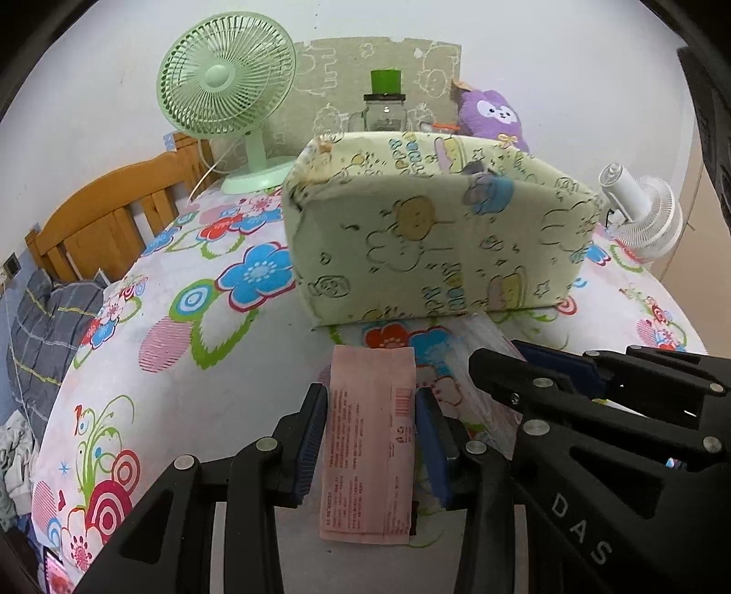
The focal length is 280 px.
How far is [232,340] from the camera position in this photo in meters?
0.182

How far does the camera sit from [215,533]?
0.307ft

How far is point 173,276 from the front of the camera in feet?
0.806

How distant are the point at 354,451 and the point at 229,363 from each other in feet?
0.361

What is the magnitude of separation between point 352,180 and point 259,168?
1.411 ft

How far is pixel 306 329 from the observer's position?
0.187 m

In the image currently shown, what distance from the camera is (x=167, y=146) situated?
434mm

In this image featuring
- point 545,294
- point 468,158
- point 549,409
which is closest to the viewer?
point 549,409

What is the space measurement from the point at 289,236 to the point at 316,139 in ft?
0.447

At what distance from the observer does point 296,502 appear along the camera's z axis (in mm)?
64

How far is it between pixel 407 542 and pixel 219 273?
0.258 meters

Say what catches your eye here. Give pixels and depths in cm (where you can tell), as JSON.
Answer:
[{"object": "green fan", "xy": [229, 92]}, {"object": "purple plush toy", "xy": [495, 114], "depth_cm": 39.8}, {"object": "white fan", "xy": [639, 214]}, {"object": "soft plastic pack", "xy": [368, 438], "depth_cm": 10.7}, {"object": "wooden headboard", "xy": [105, 214]}, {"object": "pale yellow fabric storage box", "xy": [429, 228], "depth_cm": 13.1}]

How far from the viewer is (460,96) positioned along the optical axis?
17.27 inches

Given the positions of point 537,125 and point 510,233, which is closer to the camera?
point 510,233

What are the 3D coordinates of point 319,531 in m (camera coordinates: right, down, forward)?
(-0.023, 0.096, 0.100)

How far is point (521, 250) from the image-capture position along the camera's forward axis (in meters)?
0.147

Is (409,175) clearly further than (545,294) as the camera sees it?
No

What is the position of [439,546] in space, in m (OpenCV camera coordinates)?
(0.032, 0.101, 0.092)
